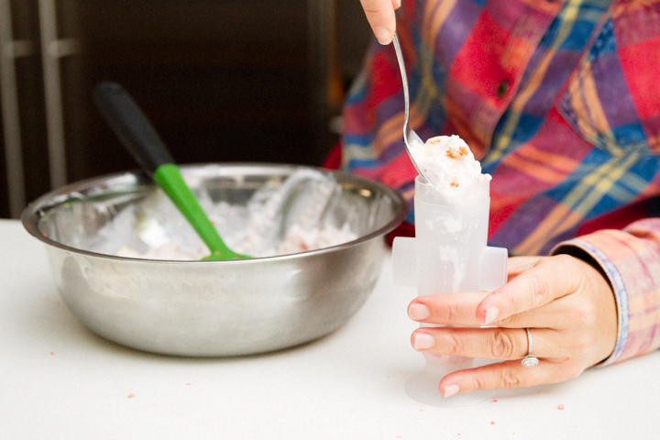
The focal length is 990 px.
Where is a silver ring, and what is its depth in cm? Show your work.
Pixel: (530, 356)
Opposite edges: (528, 328), (530, 368)
Size in pixels = √((530 - 528)² + (368 - 328)²) = 40 px
Actual size ≈ 2.6 cm
Distance from the camera = focal length · actual size / size in pixels = 990 · 2.6 / 40 = 64.3 cm
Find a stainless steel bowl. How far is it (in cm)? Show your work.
Pixel: (211, 285)
Opposite edges: (51, 266), (379, 274)
Size in pixels = √((379 - 51)² + (274 - 266)²) = 328 px
Actual size ≈ 22.5 cm
Distance from the camera = focal length · actual size / size in pixels = 990 · 22.5 / 328 = 67.9 cm
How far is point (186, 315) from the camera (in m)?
0.662
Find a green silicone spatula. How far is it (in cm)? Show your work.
Pixel: (158, 162)
Opposite edges: (99, 83), (227, 258)
Size in pixels = √((227 - 99)² + (258 - 83)²) = 217 px
Actual size ≈ 18.7 cm
Distance from the camera = focal length · actual size / size in pixels = 990 · 18.7 / 217 = 85.3 cm
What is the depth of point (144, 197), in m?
0.894
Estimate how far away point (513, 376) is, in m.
0.648
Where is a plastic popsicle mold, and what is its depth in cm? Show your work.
Pixel: (447, 269)
Opposite edges: (442, 404), (453, 188)
Size in pixels = √((453 - 442)² + (404 - 188)²) = 216 px
Actual size ≈ 13.7 cm
Distance from the camera = focal length · actual size / size in pixels = 990 · 13.7 / 216 = 62.8 cm
